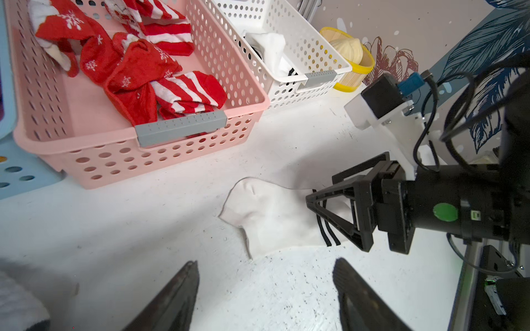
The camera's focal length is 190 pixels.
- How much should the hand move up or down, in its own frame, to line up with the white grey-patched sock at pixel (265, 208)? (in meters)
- 0.07 meters down
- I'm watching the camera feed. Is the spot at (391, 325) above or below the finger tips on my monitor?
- below
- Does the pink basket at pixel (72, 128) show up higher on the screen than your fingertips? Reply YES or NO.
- YES
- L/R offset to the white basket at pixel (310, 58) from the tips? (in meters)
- 0.11 meters right
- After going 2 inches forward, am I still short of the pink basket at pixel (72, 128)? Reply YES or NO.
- YES
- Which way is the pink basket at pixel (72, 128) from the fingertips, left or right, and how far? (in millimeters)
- 218 millimeters left
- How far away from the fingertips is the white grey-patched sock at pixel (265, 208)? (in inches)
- 6 inches
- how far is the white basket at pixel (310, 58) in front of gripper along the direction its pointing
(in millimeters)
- 418 millimeters
